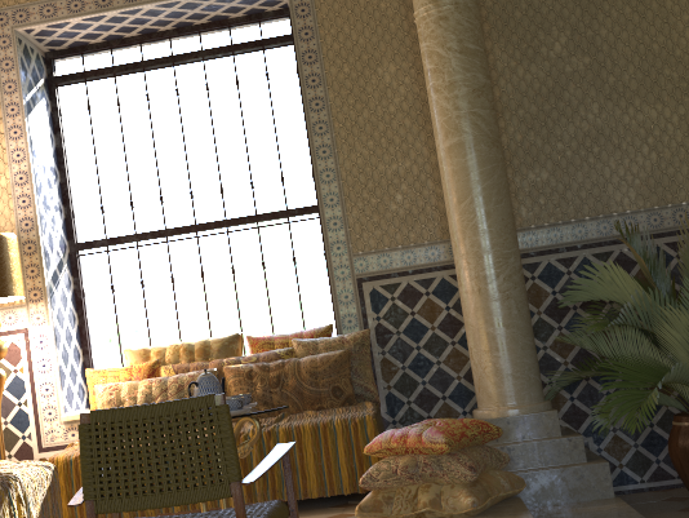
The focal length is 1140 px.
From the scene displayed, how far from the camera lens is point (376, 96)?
1110 centimetres

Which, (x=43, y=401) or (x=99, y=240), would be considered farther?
(x=99, y=240)

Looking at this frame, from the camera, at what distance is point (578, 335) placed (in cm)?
1018

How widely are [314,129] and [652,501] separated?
179 inches

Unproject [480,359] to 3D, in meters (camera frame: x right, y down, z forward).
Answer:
(1.17, 0.87, 10.04)

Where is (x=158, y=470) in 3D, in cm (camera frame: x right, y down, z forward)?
(-75, 86, 458)

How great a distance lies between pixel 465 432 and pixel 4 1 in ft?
21.2

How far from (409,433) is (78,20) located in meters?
5.64

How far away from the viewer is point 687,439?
9276 millimetres

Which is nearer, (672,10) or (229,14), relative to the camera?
(672,10)

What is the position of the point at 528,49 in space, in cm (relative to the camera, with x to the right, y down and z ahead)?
(174, -199, 1104)

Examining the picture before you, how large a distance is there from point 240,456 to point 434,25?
14.8 ft

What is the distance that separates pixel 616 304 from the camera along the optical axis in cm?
1015

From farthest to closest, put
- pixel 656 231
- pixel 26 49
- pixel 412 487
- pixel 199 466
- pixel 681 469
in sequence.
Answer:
pixel 26 49
pixel 656 231
pixel 681 469
pixel 412 487
pixel 199 466

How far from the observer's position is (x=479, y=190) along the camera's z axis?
33.0ft

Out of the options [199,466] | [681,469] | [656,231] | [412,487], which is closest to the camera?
[199,466]

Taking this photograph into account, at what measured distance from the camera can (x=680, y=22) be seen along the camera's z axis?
1098 cm

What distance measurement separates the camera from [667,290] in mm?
9786

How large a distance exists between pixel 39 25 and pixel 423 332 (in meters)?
4.94

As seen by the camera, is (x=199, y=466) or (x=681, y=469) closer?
(x=199, y=466)

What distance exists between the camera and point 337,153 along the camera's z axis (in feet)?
36.4

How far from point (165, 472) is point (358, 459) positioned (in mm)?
5148

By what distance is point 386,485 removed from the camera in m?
8.58
